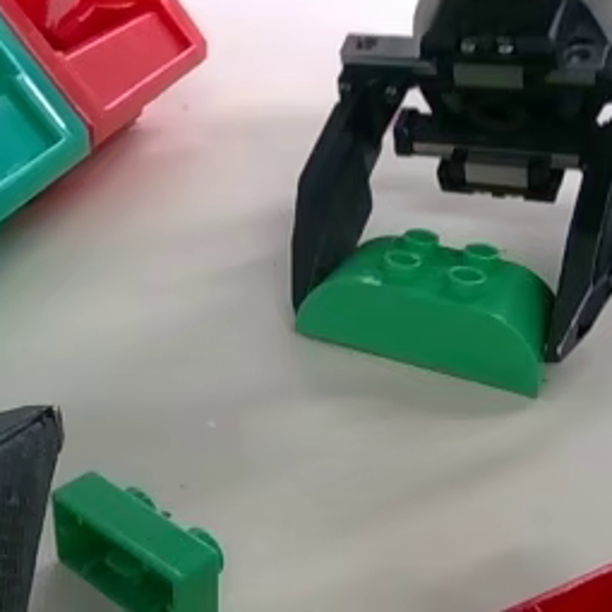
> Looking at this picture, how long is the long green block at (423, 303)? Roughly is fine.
Looks like 5 cm.
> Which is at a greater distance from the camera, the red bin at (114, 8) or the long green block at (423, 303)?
The red bin, by depth.
